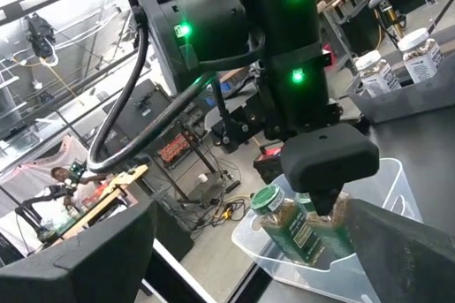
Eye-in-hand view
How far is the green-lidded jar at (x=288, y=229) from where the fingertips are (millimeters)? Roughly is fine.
249 mm.

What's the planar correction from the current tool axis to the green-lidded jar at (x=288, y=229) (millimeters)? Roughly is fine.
Right 63 mm, down 138 mm.

